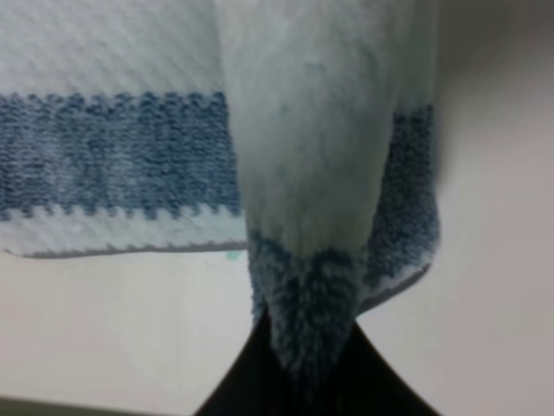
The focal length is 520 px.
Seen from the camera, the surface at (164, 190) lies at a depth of 19.5 cm.
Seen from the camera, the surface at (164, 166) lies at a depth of 19.3 cm.
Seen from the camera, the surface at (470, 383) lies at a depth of 21.1 cm.
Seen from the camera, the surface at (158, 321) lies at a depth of 21.5 cm.
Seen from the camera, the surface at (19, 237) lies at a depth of 20.6 cm.
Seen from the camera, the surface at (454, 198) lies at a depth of 19.1 cm.
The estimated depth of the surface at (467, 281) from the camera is 19.9 cm.
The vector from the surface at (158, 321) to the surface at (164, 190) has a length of 5.7 cm.
